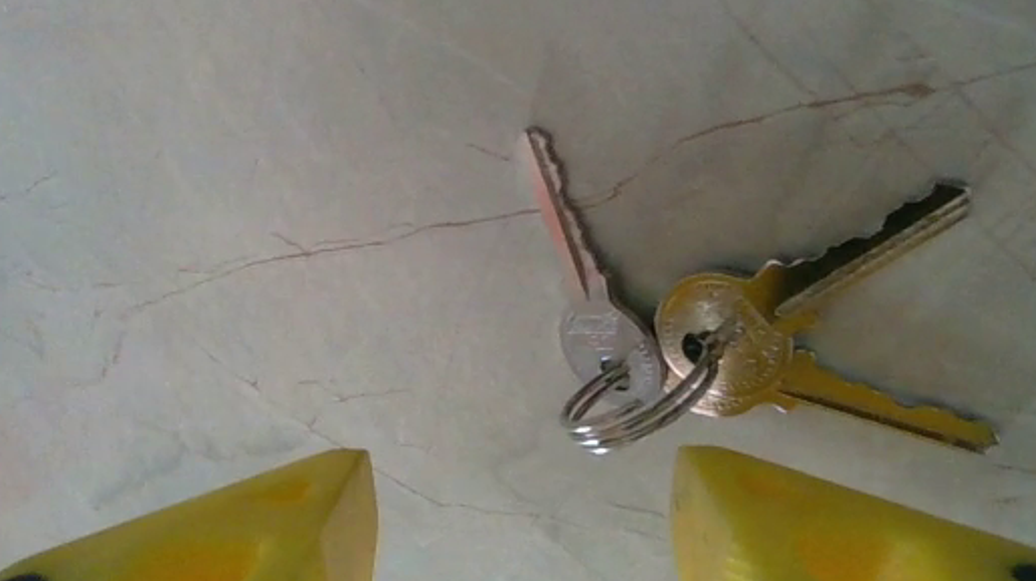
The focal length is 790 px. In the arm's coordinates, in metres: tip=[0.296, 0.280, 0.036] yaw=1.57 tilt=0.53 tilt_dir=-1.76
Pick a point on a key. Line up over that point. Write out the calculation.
Key: pixel (755, 314)
Spot straight below the gripper: (603, 384)
Gap right in the image ≈ 0.021 m
Gap up in the image ≈ 0.018 m
Image right, in the arm's axes = (cos(yaw), sin(yaw)) = (cos(1.57), sin(1.57)) = (0.001, 1.000)
Image up, in the arm's axes = (-sin(yaw), cos(yaw)) = (-1.000, 0.001)
Move = gap right · image right + gap up · image up = 0.021 · (0.001, 1.000) + 0.018 · (-1.000, 0.001) = (-0.018, 0.021) m
Goal = tip + move = (0.296, 0.280) + (-0.018, 0.021) = (0.278, 0.301) m
Distance to move = √((-0.018)² + 0.021²) = 0.028 m
Already lined up (within 0.02 m)? 0.028 ≥ 0.02, so no
